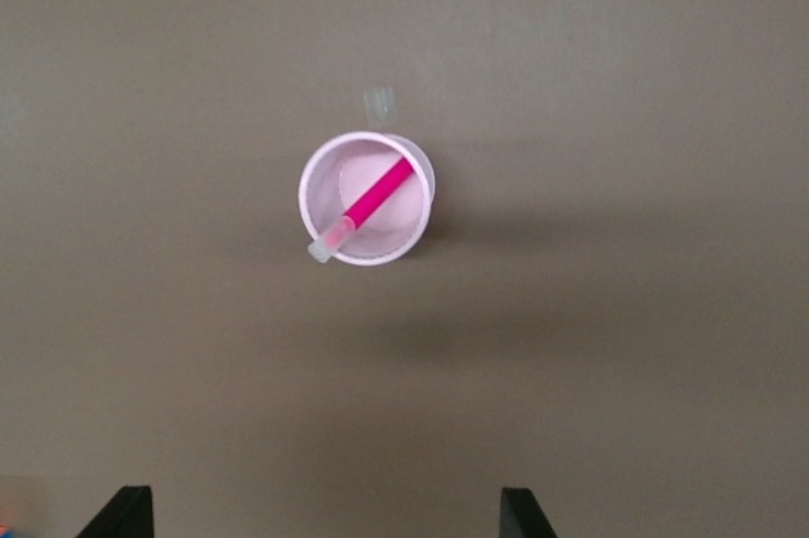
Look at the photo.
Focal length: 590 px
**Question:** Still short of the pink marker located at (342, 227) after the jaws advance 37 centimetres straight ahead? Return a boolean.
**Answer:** False

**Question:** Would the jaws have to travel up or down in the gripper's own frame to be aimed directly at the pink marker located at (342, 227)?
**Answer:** Up

